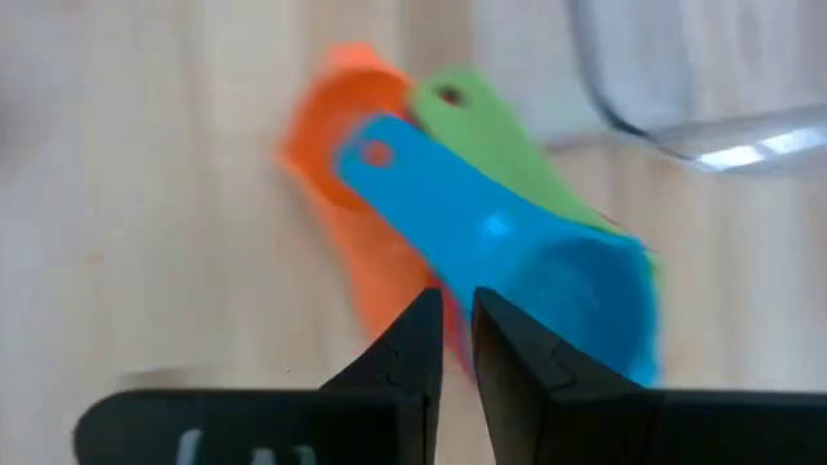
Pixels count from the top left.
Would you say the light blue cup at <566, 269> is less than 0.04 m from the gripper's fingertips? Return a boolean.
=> false
